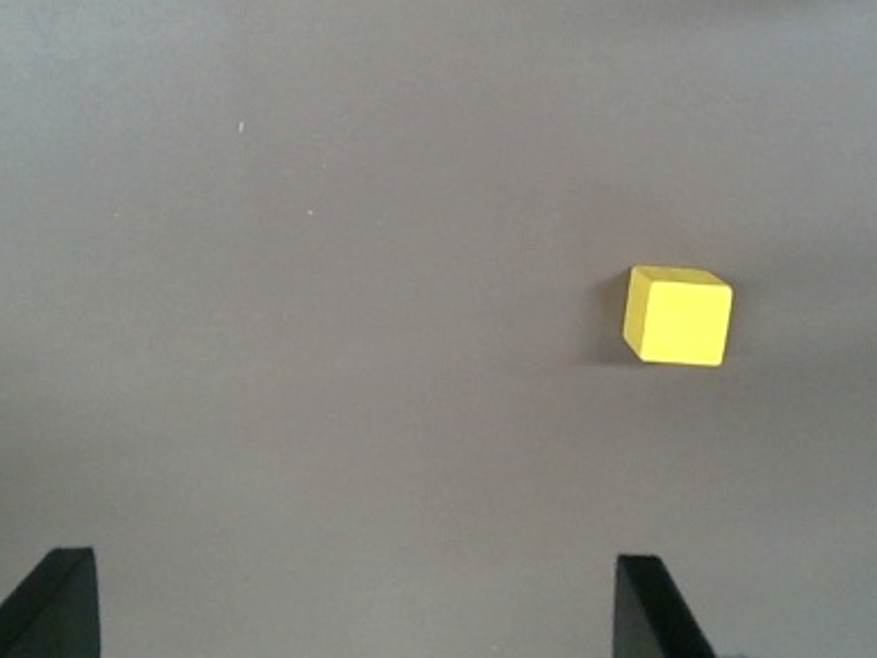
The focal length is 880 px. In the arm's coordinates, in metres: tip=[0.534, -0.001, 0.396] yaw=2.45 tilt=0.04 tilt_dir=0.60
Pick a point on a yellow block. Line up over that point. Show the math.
Yellow block: pixel (677, 310)
Where the gripper would land: (406, 251)
Error right in the picture ≈ 0.159 m
Error up in the picture ≈ -0.029 m
Picture right, in the arm's axes = (cos(yaw), sin(yaw)) = (cos(2.45), sin(2.45)) = (-0.770, 0.638)
Picture up, in the arm's axes = (-sin(yaw), cos(yaw)) = (-0.638, -0.770)
Move = error right * picture right + error up * picture up = 0.159 * (-0.770, 0.638) + (-0.029) * (-0.638, -0.770) = (-0.104, 0.124) m
Target = tip + move = (0.534, -0.001) + (-0.104, 0.124) = (0.430, 0.123) m
Length of the move = sqrt((-0.104)^2 + 0.124^2) = 0.162 m
Already lined up (within 0.02 m)? 0.162 >= 0.02, so no
